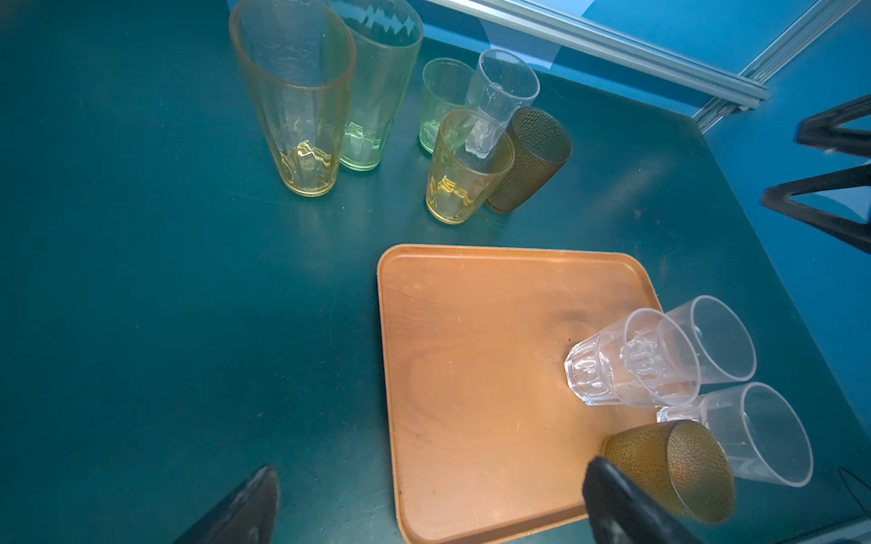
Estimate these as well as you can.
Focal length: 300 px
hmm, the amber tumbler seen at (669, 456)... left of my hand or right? right
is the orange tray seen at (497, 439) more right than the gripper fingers yes
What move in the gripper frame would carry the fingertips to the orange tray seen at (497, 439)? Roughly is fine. 0.07 m to the right, 0.15 m down, 0.14 m forward
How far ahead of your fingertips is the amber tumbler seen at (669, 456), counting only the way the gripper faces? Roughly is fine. approx. 0.11 m
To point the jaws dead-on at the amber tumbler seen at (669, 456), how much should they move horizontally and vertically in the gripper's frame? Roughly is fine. 0.20 m to the right, 0.13 m down
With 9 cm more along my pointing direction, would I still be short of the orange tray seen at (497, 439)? yes
